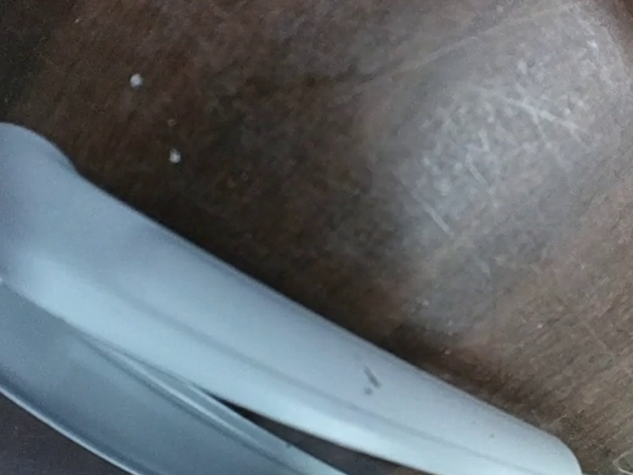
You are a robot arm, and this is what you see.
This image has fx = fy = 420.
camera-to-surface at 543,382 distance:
85 mm.
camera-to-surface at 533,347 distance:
78 mm.
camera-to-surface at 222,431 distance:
73 mm.
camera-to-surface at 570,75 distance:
51 mm.
